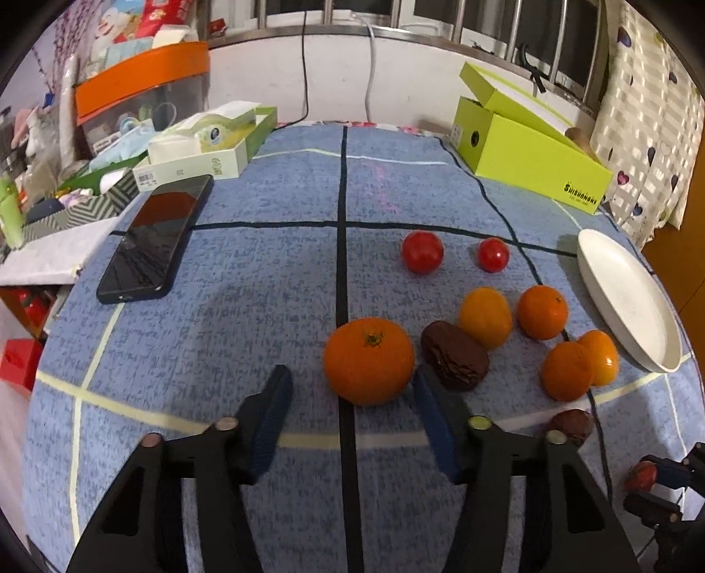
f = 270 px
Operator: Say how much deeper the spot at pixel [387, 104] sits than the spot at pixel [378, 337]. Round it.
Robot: Measured from the camera, the spot at pixel [387, 104] sits behind the spot at pixel [378, 337] by 15 inches.
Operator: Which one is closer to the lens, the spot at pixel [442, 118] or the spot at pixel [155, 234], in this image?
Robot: From the camera's viewpoint, the closer of the spot at pixel [442, 118] and the spot at pixel [155, 234] is the spot at pixel [155, 234].
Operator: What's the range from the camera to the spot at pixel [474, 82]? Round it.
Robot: The spot at pixel [474, 82] lies at roughly 10 inches from the camera.
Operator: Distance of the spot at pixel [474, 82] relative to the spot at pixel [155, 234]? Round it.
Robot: The distance from the spot at pixel [155, 234] to the spot at pixel [474, 82] is 17 inches.
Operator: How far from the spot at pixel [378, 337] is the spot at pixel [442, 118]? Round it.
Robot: Measured in 3D, the distance from the spot at pixel [442, 118] to the spot at pixel [378, 337] is 24 inches.
